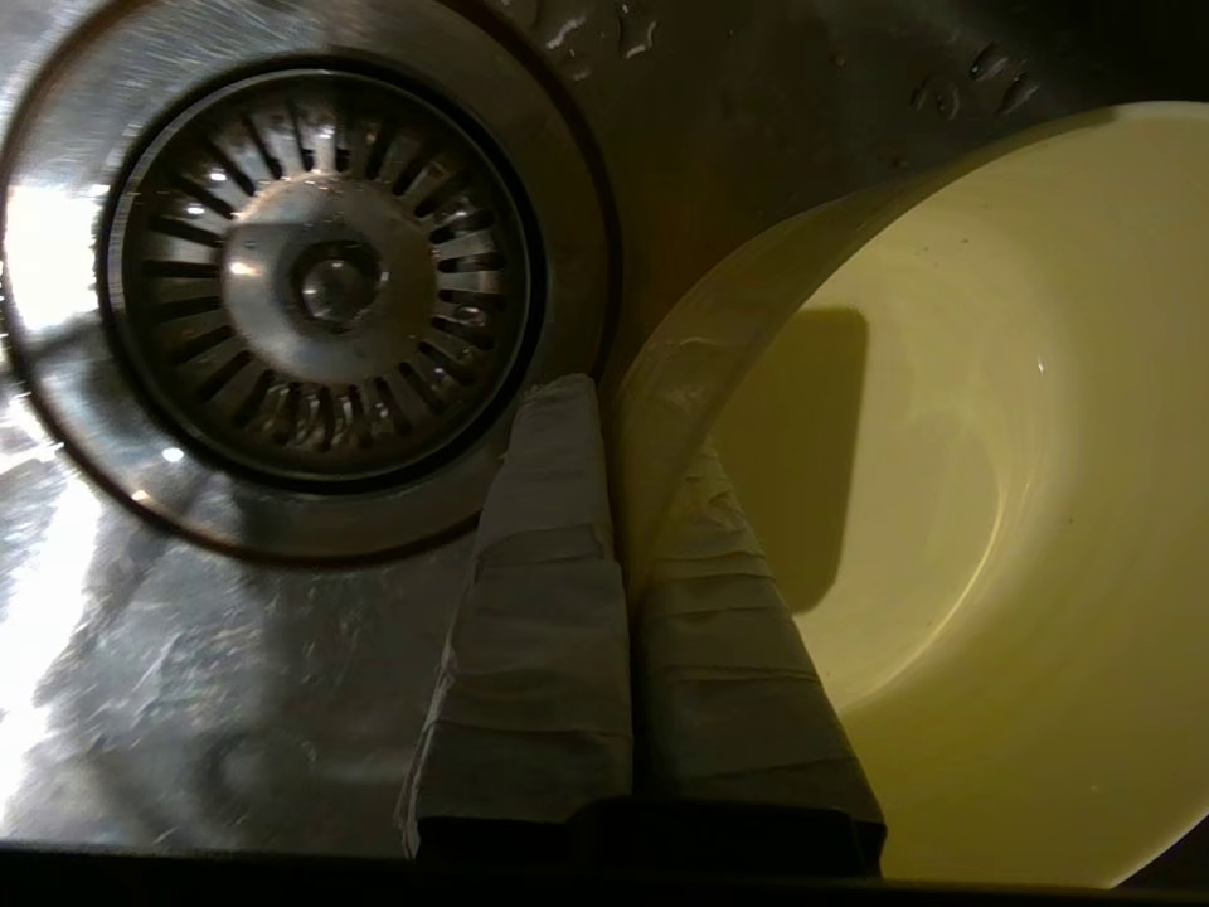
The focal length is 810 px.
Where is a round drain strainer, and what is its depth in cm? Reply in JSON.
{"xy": [319, 256], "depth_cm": 16.9}
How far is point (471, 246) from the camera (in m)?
0.17
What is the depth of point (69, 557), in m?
0.17
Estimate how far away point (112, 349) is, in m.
0.16
